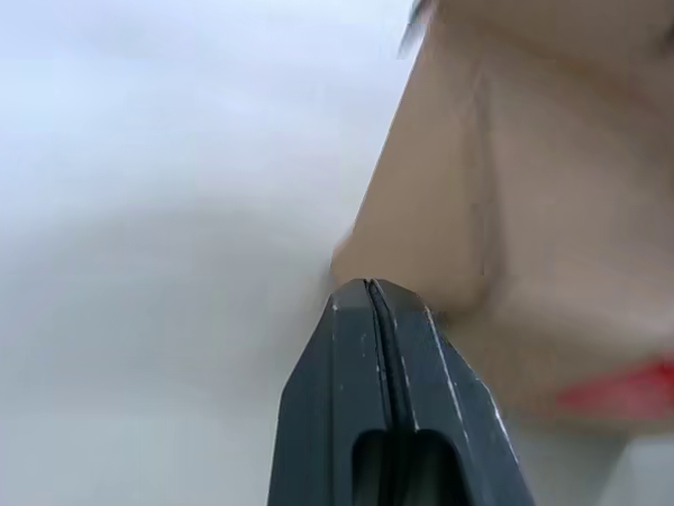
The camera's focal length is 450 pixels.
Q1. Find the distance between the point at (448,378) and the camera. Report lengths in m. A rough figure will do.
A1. 0.06 metres.

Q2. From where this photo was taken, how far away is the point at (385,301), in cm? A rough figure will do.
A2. 7 centimetres.

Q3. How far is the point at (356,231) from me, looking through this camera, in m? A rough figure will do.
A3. 0.13 metres.

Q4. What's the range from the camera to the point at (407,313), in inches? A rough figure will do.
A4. 3 inches.

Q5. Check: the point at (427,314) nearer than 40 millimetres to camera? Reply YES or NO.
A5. NO.

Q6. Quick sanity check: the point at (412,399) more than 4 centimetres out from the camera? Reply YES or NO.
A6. YES.

